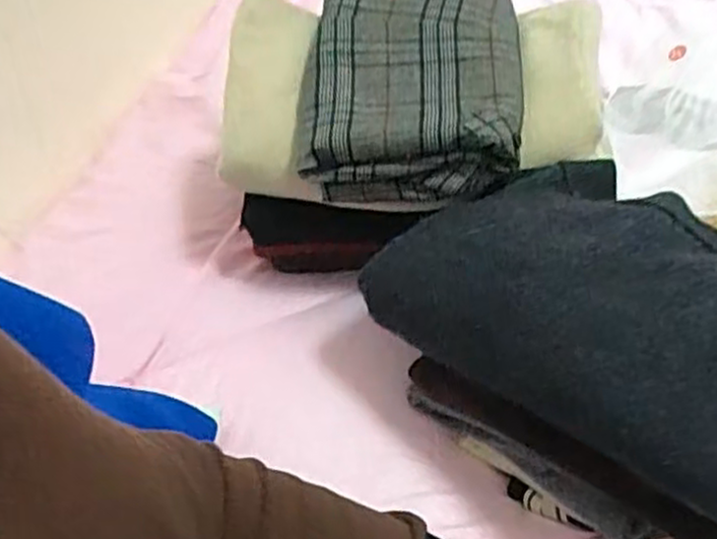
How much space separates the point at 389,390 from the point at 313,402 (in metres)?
0.070

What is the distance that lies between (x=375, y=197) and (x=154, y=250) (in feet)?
0.921

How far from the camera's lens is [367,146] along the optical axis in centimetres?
63.8

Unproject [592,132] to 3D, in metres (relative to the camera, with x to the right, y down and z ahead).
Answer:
(0.199, -0.111, 0.660)

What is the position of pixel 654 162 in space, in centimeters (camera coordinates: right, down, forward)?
(33.0, -11.3, 85.6)

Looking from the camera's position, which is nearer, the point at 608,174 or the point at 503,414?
the point at 503,414

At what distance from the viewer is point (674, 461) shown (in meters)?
0.422

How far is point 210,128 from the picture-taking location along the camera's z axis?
0.971 m

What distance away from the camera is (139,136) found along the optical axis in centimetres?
99.5

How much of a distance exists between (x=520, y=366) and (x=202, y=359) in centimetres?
34.0

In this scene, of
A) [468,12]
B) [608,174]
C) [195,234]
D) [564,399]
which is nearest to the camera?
[564,399]

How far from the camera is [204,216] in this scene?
876 mm

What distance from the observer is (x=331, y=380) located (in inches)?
26.73

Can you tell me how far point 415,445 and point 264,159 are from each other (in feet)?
0.895

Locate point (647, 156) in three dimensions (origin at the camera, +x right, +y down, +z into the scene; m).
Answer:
(0.327, -0.121, 0.869)

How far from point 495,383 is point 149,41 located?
79.6cm

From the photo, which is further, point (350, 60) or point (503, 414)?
point (350, 60)

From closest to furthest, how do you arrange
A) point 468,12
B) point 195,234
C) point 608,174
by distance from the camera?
point 608,174, point 468,12, point 195,234

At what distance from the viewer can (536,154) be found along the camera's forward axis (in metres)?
0.671

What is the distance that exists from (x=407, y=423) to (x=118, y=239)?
1.304 ft

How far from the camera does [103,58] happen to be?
1.087 metres

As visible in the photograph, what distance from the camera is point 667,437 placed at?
0.427m
